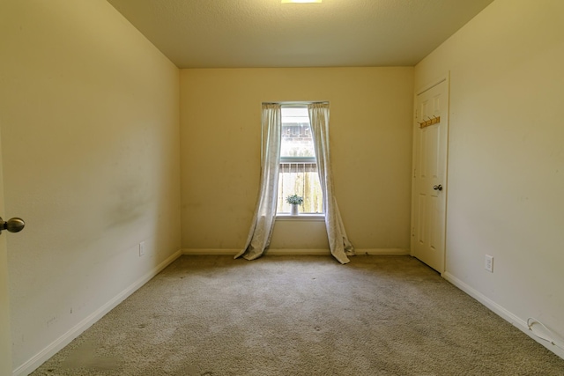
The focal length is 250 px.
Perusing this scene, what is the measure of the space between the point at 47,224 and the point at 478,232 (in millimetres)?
3111

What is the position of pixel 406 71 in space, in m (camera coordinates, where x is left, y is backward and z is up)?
(-1.59, -3.19, 1.48)

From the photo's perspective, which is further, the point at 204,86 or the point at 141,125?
the point at 204,86

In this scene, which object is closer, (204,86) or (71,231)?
(71,231)

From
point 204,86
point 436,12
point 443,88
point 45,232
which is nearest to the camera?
point 45,232

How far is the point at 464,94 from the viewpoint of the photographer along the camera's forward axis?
227 cm

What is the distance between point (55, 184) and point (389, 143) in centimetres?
330

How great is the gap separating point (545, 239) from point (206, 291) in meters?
2.54

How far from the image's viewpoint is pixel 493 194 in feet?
6.44

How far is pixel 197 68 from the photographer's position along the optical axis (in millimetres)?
3234

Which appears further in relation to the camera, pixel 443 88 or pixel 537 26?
pixel 443 88

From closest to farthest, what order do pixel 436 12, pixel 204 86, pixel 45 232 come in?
pixel 45 232 < pixel 436 12 < pixel 204 86

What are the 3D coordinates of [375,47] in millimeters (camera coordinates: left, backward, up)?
(-1014, -2705, 1513)

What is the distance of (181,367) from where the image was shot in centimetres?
139

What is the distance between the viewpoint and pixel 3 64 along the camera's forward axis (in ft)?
4.07

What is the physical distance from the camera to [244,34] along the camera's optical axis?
2.42 meters

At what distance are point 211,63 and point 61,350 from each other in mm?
3014

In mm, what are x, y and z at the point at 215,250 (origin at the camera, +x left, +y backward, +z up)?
(891, -3355, -838)

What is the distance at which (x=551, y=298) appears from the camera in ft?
5.07

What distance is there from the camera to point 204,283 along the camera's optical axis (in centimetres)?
248

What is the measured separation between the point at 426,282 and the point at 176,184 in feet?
9.97

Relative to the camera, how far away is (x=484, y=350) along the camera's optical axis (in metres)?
1.52

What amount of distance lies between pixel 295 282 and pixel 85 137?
2128 millimetres
